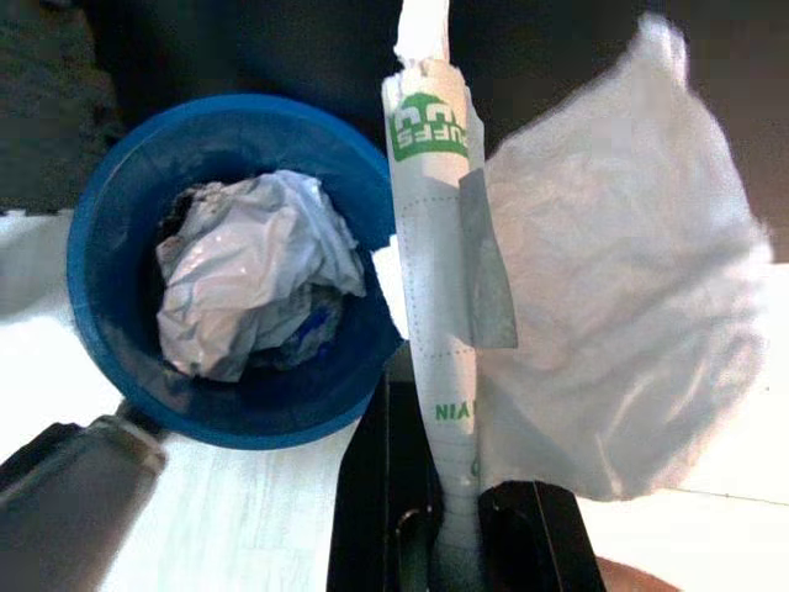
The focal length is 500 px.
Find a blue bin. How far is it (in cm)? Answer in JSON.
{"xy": [100, 246], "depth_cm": 43.1}
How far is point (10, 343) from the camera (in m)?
0.643
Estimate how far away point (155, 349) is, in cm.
51.0
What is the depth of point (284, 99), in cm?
46.9
